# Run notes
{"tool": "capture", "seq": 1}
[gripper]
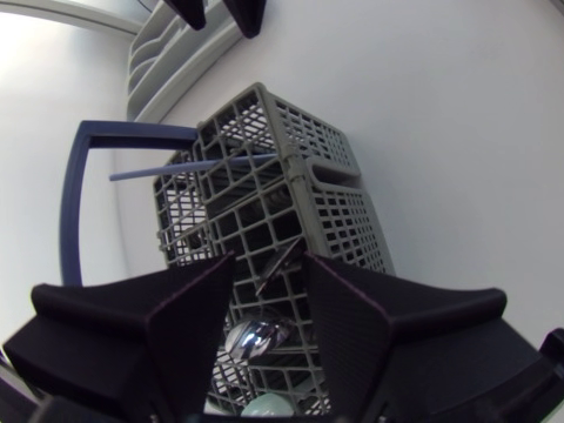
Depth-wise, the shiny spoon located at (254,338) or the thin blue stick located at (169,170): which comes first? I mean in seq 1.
The shiny spoon.
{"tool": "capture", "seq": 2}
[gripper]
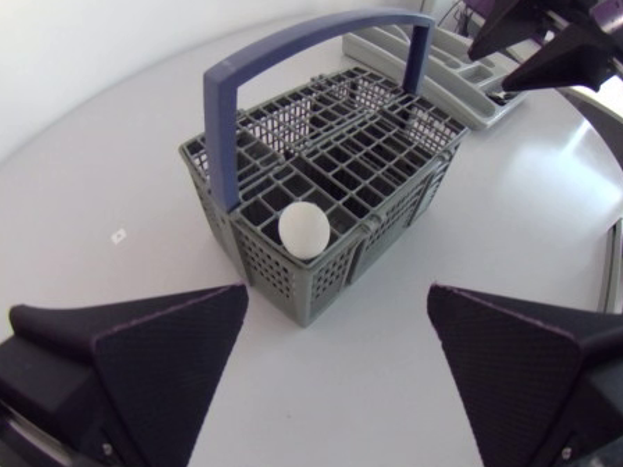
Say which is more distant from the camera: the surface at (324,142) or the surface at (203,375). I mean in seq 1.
The surface at (324,142).
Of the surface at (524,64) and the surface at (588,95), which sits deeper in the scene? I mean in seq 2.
The surface at (588,95).
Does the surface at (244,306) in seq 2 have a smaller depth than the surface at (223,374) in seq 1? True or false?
True.
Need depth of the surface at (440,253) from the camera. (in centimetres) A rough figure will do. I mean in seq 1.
~19 cm.
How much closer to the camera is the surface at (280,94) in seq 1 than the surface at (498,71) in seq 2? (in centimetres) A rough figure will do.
25 cm.
